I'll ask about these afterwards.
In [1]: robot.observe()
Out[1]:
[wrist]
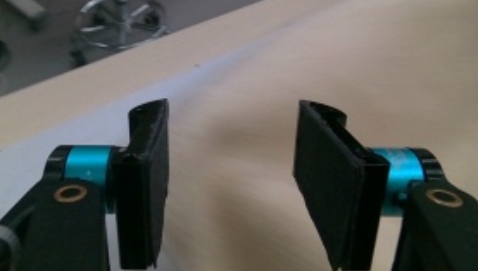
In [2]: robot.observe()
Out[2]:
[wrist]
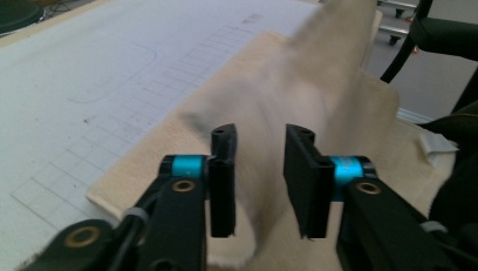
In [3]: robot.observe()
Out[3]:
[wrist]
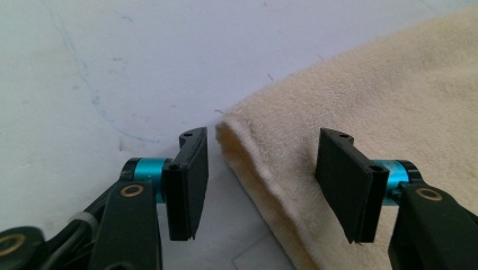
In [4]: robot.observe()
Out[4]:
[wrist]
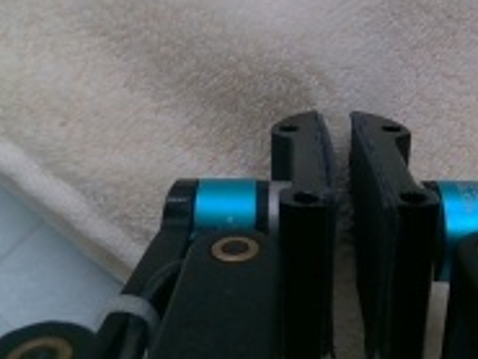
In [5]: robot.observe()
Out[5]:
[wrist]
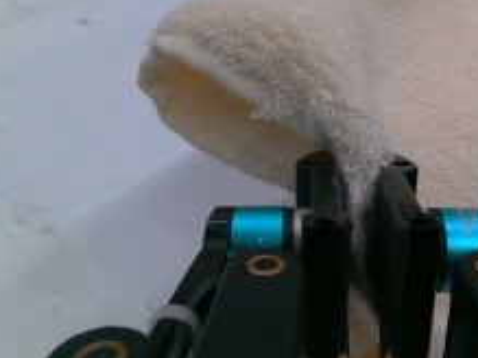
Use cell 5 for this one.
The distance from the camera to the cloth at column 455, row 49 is 15.8 cm.
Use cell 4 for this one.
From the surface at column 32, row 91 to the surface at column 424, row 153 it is 8.2 cm.
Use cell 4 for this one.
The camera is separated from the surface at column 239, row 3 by 13.1 cm.
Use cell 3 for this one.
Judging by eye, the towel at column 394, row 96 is 14.1 cm from the camera.
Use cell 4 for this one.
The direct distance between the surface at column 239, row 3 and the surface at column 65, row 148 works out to 5.3 cm.
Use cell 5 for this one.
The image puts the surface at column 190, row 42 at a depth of 12.2 cm.
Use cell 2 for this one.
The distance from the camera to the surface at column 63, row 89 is 32.5 cm.
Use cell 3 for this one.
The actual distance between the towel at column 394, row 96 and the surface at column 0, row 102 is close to 20.1 cm.
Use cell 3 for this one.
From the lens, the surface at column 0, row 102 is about 11.1 cm away.
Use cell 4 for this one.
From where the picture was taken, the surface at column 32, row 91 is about 11.9 cm away.
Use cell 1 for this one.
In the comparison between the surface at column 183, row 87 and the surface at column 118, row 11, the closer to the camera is the surface at column 183, row 87.
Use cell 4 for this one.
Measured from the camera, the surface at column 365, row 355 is 9.1 cm away.
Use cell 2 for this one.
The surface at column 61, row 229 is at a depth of 20.6 cm.
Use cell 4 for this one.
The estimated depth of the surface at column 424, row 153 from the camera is 11.2 cm.
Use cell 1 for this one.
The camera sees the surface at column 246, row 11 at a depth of 46.9 cm.
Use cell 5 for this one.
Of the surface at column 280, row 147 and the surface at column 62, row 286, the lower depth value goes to the surface at column 280, row 147.
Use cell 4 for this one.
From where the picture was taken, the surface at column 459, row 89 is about 12.2 cm away.
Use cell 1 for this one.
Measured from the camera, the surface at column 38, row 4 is 142.7 cm away.
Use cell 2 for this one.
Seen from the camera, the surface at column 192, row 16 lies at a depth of 49.0 cm.
